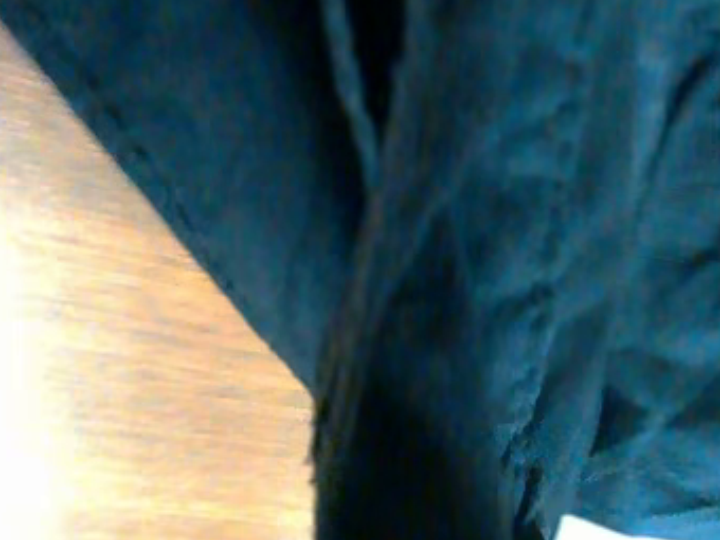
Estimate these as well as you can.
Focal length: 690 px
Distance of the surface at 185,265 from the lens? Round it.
26 cm
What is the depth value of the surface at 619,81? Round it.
23 cm
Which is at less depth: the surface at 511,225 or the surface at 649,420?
The surface at 511,225
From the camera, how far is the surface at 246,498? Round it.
30 cm
